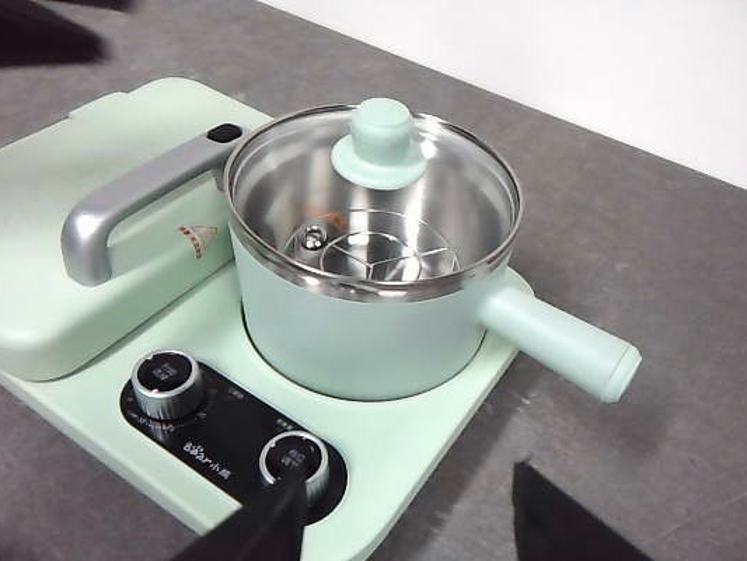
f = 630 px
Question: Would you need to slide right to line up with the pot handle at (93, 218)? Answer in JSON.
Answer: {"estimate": false}

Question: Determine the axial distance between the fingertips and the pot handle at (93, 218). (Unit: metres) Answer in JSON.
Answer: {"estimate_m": 0.226}

